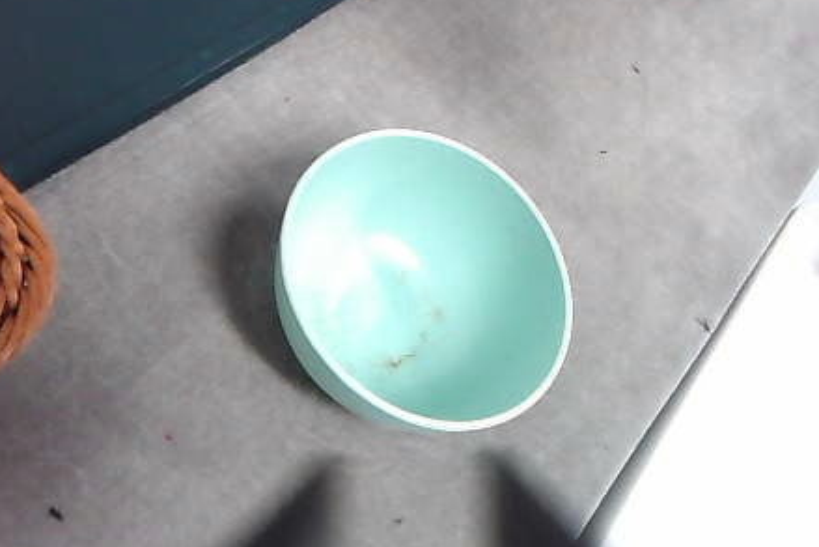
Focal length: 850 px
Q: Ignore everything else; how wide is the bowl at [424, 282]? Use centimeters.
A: 11.8 cm wide.
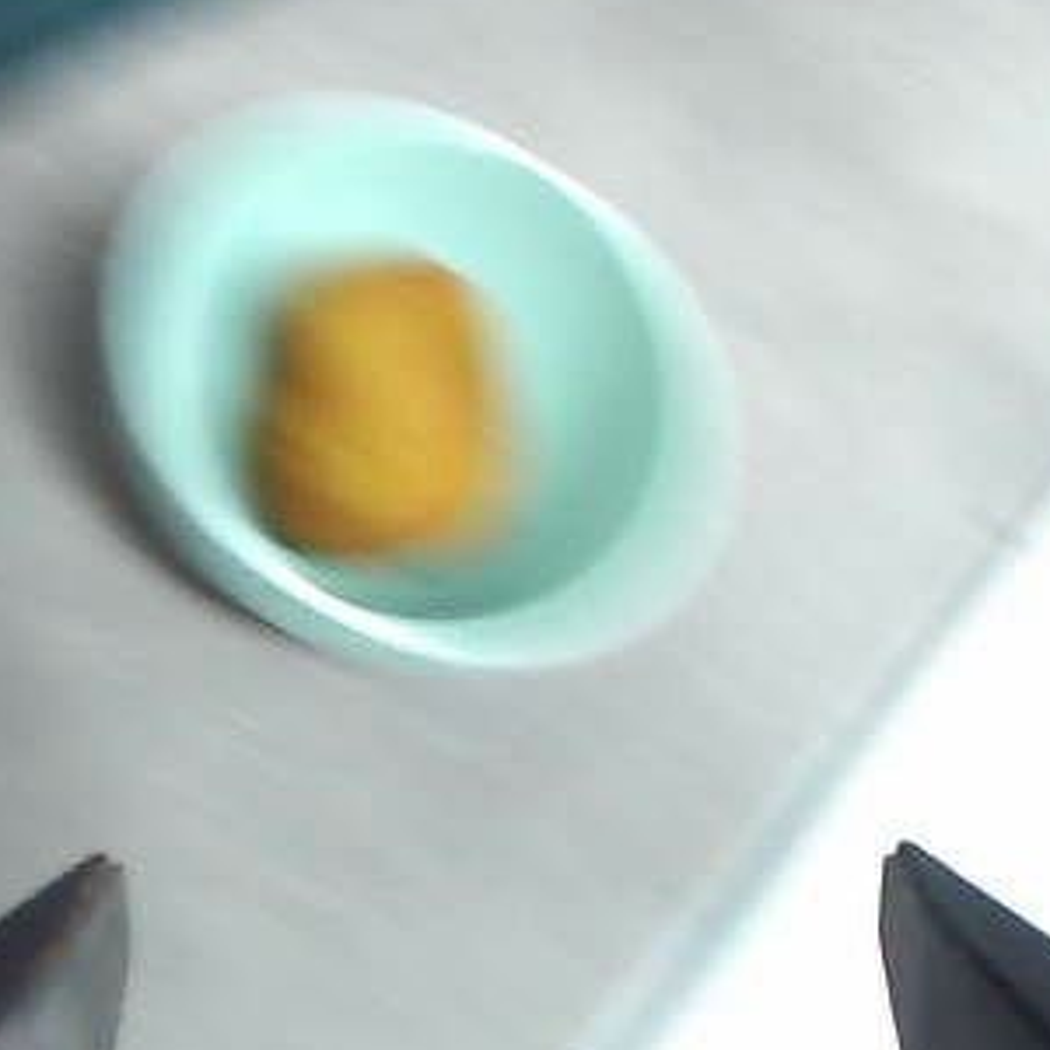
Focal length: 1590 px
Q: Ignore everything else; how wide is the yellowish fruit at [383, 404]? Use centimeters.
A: 5.0 cm wide.
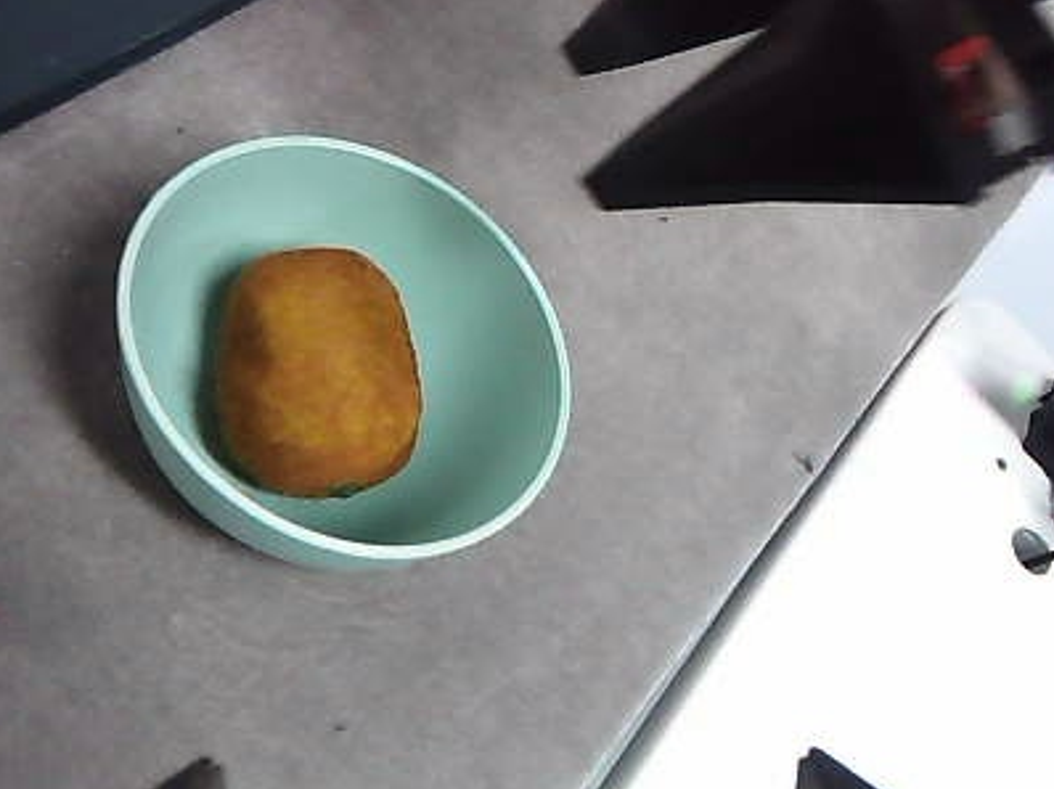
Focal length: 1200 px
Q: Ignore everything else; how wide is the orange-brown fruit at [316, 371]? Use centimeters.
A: 5.4 cm wide.
